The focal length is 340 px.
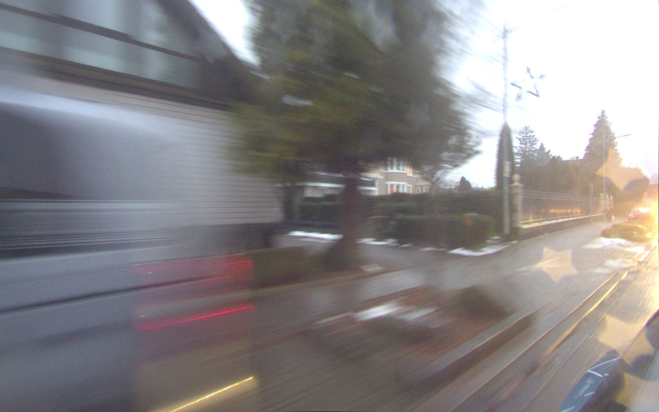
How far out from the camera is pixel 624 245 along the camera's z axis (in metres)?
12.5

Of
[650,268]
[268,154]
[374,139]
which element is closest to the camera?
[374,139]

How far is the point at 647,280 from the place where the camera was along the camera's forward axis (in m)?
6.89

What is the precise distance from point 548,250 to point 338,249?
766cm

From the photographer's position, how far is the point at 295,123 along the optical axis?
16.7ft

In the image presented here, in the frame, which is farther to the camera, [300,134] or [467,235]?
[467,235]

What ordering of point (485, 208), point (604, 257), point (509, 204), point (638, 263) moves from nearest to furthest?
point (638, 263) < point (604, 257) < point (509, 204) < point (485, 208)

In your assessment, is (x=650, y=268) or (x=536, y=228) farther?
(x=536, y=228)

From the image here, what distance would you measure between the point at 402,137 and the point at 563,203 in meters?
19.5

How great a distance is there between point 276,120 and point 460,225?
23.0 ft

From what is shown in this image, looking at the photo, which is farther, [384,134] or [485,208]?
[485,208]

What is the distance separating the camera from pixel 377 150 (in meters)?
6.22

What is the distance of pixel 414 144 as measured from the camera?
5.20m

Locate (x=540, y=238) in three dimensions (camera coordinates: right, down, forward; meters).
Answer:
(8.83, 1.43, 14.00)

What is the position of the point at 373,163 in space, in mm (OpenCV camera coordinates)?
(1182, -896, 8241)

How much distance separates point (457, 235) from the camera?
10.4 m

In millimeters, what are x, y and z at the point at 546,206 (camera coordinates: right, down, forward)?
(11142, 229, 17168)

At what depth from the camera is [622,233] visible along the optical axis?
48.0 ft

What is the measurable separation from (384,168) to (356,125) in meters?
3.61

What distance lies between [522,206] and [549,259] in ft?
18.0

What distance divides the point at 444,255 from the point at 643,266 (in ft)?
15.5

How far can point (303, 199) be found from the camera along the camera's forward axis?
20.5 m

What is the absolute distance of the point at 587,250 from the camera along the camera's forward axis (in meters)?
10.8
